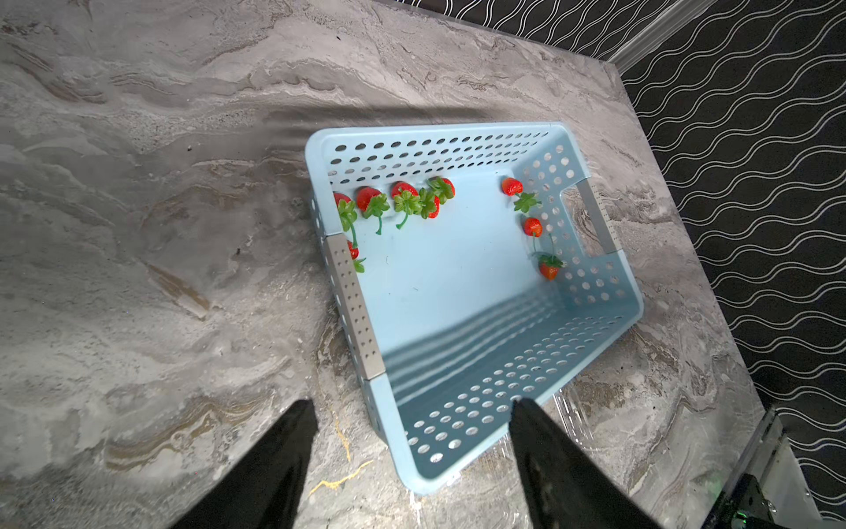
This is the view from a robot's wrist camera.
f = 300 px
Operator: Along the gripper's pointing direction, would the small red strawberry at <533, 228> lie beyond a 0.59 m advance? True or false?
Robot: false
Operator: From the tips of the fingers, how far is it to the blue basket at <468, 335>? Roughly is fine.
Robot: I'd put it at 21 cm.
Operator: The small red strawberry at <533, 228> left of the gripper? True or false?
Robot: false
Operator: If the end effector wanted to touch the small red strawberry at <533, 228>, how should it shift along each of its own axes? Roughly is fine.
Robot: Shift 15 cm to the right, 5 cm down and 28 cm forward.
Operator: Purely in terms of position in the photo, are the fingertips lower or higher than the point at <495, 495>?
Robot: In the photo, the fingertips appear higher than the point at <495, 495>.
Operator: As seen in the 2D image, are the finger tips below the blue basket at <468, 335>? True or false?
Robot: True.
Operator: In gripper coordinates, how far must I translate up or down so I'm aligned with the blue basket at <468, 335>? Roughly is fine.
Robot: The up/down move of the end effector in its own frame that lines it up with the blue basket at <468, 335> is 12 cm down.
